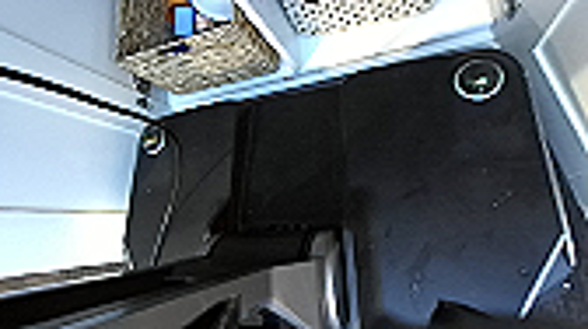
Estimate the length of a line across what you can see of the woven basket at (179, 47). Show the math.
Real size ≈ 35.6 cm
Opposite edges: (121, 43), (274, 54)
Size in pixels = √((274 - 121)² + (54 - 43)²) = 153 px
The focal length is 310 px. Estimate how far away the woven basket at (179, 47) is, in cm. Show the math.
Depth = focal length × real size / size in pixels = 310 × 35.6 / 153 = 72.1 cm
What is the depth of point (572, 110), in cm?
43.5
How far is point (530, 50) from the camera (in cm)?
47.9
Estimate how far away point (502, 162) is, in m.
0.361
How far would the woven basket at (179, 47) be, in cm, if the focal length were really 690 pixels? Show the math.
Depth = focal length × real size / size in pixels = 690 × 35.6 / 153 = 160.5 cm
